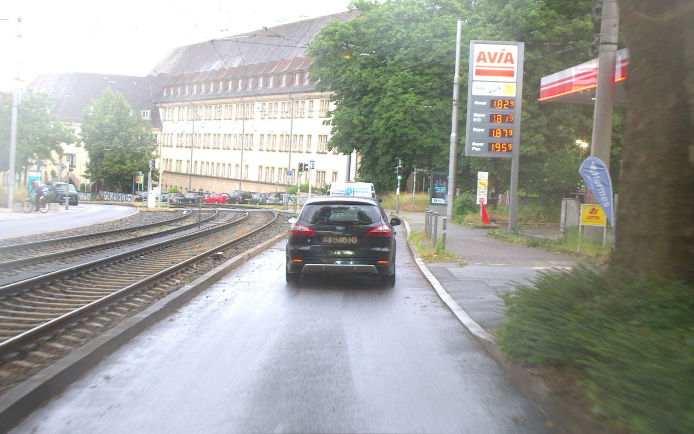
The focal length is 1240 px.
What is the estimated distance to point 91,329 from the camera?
13413 mm

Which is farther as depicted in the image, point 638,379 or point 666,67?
point 666,67

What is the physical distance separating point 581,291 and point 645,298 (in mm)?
771

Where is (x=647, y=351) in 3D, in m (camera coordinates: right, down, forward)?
(1.68, 0.77, 6.87)

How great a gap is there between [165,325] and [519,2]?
47259 millimetres

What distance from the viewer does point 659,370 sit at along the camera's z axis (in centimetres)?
636

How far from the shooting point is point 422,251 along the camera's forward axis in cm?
3069

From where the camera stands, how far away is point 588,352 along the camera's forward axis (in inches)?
325

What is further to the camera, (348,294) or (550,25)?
(550,25)

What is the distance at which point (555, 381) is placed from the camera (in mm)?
8699

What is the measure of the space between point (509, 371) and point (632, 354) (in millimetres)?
3477

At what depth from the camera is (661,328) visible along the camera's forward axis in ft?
24.3

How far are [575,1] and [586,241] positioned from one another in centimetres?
2904

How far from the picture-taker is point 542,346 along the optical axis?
8701 mm

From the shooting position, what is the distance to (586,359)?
27.2 feet

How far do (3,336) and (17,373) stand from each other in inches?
106

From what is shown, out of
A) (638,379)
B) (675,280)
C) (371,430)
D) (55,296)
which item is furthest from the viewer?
(55,296)

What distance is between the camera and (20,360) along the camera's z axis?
11.0m

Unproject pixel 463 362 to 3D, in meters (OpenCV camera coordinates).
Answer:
(1.07, 1.35, 11.21)

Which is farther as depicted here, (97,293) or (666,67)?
(97,293)

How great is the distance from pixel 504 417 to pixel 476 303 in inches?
350

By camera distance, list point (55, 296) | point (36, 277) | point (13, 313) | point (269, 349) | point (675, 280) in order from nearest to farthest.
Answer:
point (675, 280), point (269, 349), point (13, 313), point (55, 296), point (36, 277)

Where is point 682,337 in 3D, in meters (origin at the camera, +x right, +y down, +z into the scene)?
(1.99, 0.73, 7.31)
